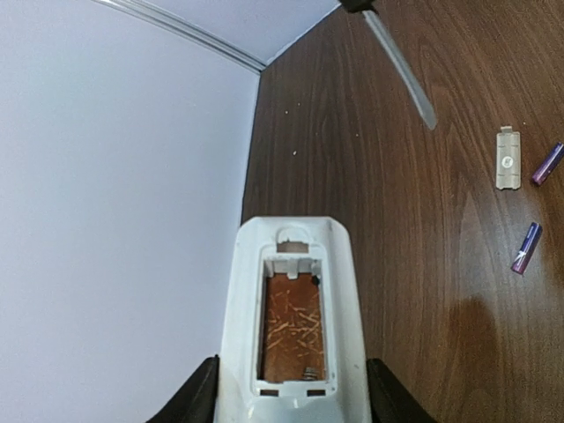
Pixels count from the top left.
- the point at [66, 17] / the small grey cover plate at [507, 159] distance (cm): 84.5
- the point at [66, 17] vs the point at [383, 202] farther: point at [66, 17]
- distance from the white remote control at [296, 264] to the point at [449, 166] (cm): 23.9
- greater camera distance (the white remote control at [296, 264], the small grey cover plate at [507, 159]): small grey cover plate
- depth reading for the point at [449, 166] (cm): 27.1
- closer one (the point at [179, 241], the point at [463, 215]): point at [463, 215]
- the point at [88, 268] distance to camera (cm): 42.0
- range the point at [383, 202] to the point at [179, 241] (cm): 38.0
